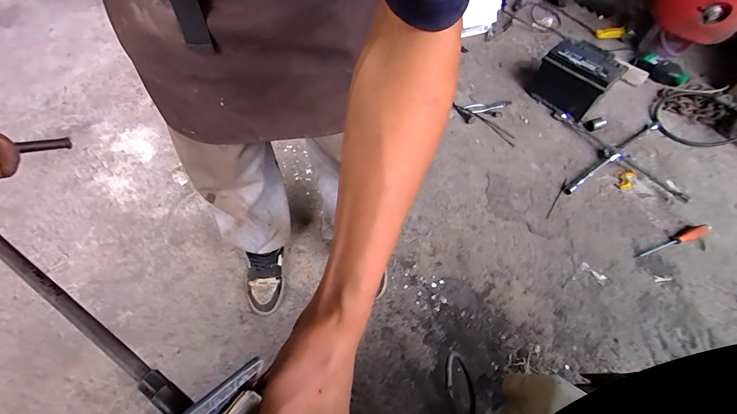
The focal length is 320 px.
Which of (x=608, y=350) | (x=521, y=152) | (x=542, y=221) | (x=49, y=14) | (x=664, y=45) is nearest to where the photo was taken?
(x=608, y=350)

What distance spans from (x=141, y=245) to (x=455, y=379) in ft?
3.440

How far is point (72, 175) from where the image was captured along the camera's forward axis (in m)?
1.211

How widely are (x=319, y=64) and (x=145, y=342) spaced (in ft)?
2.867

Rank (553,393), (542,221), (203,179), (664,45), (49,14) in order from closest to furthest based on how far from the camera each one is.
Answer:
(553,393) → (203,179) → (542,221) → (664,45) → (49,14)

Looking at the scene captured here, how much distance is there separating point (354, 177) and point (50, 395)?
45.91 inches

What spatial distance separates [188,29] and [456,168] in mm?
984

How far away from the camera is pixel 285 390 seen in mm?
187

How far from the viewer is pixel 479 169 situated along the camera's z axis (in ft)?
3.947

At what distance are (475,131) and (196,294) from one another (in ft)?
3.864

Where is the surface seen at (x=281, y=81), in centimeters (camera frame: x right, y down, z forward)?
(-12.9, -18.5, 47.7)

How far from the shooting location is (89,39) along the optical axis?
1626 millimetres

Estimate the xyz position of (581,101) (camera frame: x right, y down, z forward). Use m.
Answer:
(0.813, -0.405, 1.237)

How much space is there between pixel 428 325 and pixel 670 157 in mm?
1089

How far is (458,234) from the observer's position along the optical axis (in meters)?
1.047

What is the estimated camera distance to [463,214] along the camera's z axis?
1.095 m

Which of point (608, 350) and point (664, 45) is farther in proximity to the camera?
point (664, 45)

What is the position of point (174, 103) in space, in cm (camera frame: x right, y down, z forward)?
(-29.2, -15.6, 48.8)

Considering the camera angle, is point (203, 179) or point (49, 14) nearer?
point (203, 179)

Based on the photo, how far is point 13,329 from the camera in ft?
3.054

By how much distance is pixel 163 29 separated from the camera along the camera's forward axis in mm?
391

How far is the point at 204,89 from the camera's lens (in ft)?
1.546

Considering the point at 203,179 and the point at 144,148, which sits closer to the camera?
the point at 203,179
